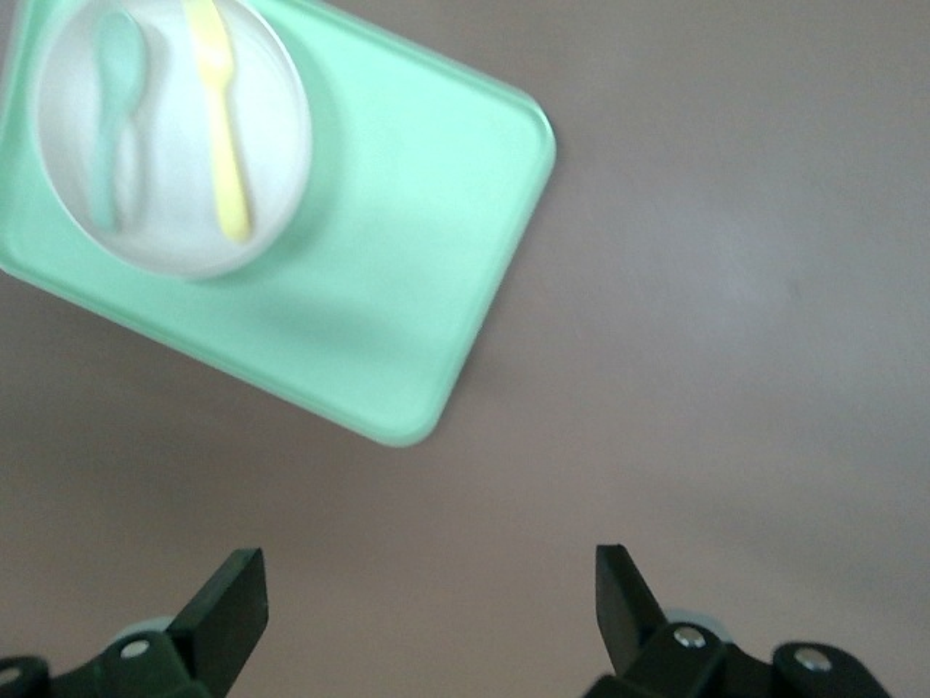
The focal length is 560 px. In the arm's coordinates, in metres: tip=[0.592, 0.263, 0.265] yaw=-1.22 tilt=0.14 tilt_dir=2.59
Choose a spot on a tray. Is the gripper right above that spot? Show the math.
Tray: pixel (353, 320)
Spot straight below the gripper: (488, 362)
Error right in the image ≈ -0.098 m
Error up in the image ≈ 0.032 m
Image right, in the arm's axes = (cos(yaw), sin(yaw)) = (cos(-1.22), sin(-1.22)) = (0.344, -0.939)
Image up, in the arm's axes = (-sin(yaw), cos(yaw)) = (0.939, 0.344)
Move = error right × image right + error up × image up = -0.098 × (0.344, -0.939) + 0.032 × (0.939, 0.344) = (-0.004, 0.103) m
New position = tip + move = (0.592, 0.263) + (-0.004, 0.103) = (0.588, 0.366) m
Distance to move = √((-0.004)² + 0.103²) = 0.103 m
Lined up (within 0.02 m)? 0.103 ≥ 0.02, so no
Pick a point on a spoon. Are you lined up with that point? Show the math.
Spoon: pixel (121, 54)
Spot straight below the gripper: (488, 362)
Error right in the image ≈ -0.243 m
Error up in the image ≈ 0.215 m
Image right, in the arm's axes = (cos(yaw), sin(yaw)) = (cos(-1.22), sin(-1.22)) = (0.344, -0.939)
Image up, in the arm's axes = (-sin(yaw), cos(yaw)) = (0.939, 0.344)
Move = error right × image right + error up × image up = -0.243 × (0.344, -0.939) + 0.215 × (0.939, 0.344) = (0.118, 0.302) m
New position = tip + move = (0.592, 0.263) + (0.118, 0.302) = (0.710, 0.565) m
Distance to move = √(0.118² + 0.302²) = 0.324 m
Lined up (within 0.02 m)? 0.324 ≥ 0.02, so no
